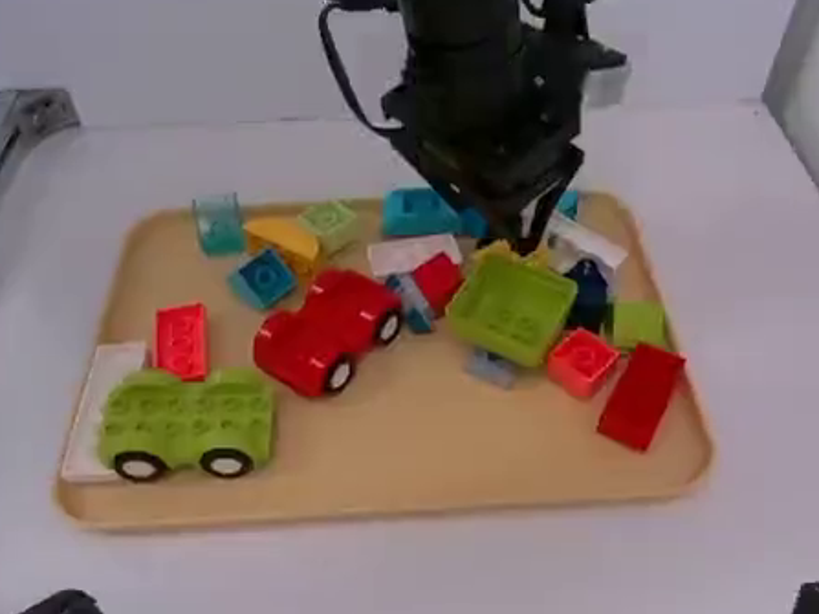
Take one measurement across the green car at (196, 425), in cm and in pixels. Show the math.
Actual size ≈ 9.7 cm
Endpoints: (101, 425), (273, 425)
Apparent size = 273 - 101 = 172 px
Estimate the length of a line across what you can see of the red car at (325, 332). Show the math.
Actual size ≈ 9.4 cm
Endpoints: (277, 379), (378, 282)
Apparent size = sqrt((378 - 277)^2 + (379 - 282)^2) = 140 px
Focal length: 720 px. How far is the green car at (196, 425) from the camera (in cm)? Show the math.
Distance from the camera = focal length * actual size / apparent size = 720 * 9.7 / 172 = 40.6 cm
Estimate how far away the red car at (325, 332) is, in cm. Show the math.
Distance from the camera = focal length * actual size / apparent size = 720 * 9.4 / 140 = 48.3 cm
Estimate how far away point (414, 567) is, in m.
0.386
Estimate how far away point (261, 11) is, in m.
0.580
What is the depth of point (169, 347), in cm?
46.2
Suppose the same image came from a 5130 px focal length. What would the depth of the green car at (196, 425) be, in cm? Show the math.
Distance from the camera = focal length * actual size / apparent size = 5130 * 9.7 / 172 = 289.3 cm
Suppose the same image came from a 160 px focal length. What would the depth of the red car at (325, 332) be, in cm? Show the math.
Distance from the camera = focal length * actual size / apparent size = 160 * 9.4 / 140 = 10.7 cm
